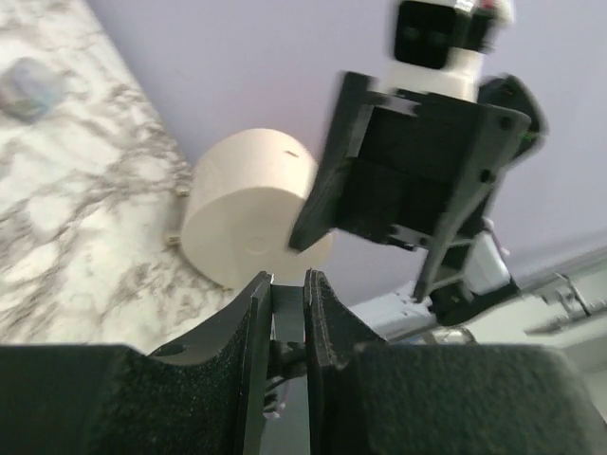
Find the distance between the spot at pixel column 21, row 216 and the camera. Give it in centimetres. 40.3
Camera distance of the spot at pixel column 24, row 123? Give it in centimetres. 45.9
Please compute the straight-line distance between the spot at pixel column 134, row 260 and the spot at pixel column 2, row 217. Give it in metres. 0.171
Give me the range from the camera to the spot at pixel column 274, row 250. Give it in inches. 24.8
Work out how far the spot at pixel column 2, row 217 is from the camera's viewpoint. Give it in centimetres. 38.4
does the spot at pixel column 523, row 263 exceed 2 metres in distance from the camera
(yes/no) no
